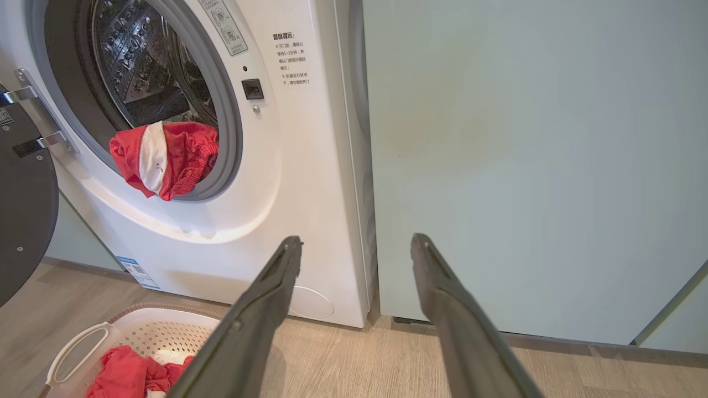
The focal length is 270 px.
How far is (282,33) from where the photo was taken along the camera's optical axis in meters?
0.248

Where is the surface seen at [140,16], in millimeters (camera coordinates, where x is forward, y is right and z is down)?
(487, -405, -355)

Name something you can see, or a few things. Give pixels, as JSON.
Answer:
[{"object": "door", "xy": [21, 220]}]

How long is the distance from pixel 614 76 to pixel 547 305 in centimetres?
32.3

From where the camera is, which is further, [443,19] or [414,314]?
[414,314]

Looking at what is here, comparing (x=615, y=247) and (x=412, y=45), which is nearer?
(x=412, y=45)

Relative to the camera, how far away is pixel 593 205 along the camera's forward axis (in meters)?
0.287

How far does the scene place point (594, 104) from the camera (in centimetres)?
23.3

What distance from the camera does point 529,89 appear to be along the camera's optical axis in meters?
0.238

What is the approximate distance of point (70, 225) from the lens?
597mm

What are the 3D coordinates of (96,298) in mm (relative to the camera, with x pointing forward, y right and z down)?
(716, -711, 270)

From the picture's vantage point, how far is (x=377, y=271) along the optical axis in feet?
1.554

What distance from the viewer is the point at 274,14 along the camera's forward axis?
0.239m

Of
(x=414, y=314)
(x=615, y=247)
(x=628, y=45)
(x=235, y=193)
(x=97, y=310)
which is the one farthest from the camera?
(x=97, y=310)

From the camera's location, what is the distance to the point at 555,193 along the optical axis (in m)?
0.289

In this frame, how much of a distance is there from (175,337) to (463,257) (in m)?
0.546

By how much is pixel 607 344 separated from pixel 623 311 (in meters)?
0.111

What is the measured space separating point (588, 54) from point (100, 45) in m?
0.666
